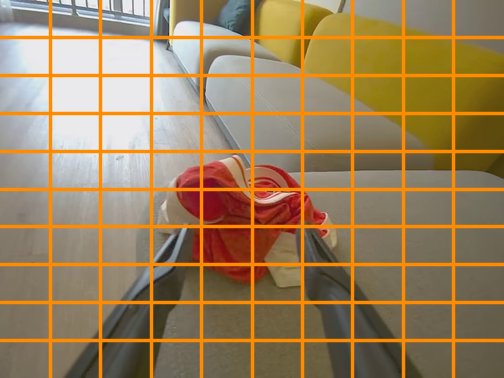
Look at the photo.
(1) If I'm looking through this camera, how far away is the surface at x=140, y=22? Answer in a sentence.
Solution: The depth is 291.2 cm.
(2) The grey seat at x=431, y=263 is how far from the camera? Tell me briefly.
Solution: 38.6 cm from the camera.
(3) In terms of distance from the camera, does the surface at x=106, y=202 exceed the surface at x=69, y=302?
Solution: yep
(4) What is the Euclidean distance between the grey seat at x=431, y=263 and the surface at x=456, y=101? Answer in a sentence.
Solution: I get 77.9 cm.
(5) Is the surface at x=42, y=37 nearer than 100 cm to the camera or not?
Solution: nope
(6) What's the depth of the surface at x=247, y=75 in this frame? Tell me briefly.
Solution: Roughly 114.4 cm from the viewpoint.
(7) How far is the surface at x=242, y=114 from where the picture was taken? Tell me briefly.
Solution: Somewhere near 105.6 cm.
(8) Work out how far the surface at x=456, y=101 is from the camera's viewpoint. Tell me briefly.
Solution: 88.8 cm.
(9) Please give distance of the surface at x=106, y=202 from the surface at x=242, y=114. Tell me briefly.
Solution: Around 60.6 cm, point to point.
